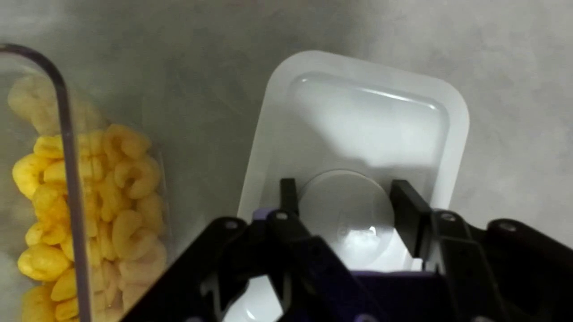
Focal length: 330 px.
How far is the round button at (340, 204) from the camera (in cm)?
17.0
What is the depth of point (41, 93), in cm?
26.5
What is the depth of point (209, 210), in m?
0.270
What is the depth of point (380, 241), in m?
0.170
